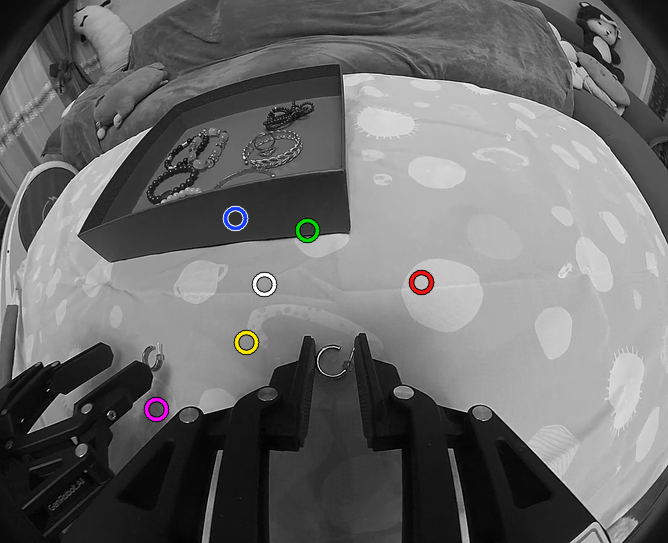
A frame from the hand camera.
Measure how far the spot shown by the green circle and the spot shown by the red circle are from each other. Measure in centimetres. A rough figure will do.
The Euclidean distance from the spot shown by the green circle to the spot shown by the red circle measures 7 centimetres.

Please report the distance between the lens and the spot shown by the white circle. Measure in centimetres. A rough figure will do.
The distance between the lens and the spot shown by the white circle is 15 centimetres.

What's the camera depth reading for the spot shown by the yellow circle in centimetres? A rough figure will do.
The depth of the spot shown by the yellow circle is 13 centimetres.

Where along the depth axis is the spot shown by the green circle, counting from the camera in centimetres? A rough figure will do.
Along the camera's viewing axis, the spot shown by the green circle is 16 centimetres out.

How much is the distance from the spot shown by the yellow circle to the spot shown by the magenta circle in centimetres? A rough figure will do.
The 3D distance between the spot shown by the yellow circle and the spot shown by the magenta circle comes to 8 centimetres.

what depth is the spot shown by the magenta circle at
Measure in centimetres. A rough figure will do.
The distance between the lens and the spot shown by the magenta circle is 12 centimetres.

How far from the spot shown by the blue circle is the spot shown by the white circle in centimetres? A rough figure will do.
Measured point to point, the spot shown by the white circle and the spot shown by the blue circle are 4 centimetres apart.

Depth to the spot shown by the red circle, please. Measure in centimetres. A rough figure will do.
The spot shown by the red circle appears at a camera distance of 14 centimetres.

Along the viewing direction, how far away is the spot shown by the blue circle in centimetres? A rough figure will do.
The camera's distance to the spot shown by the blue circle comes out to 14 centimetres.

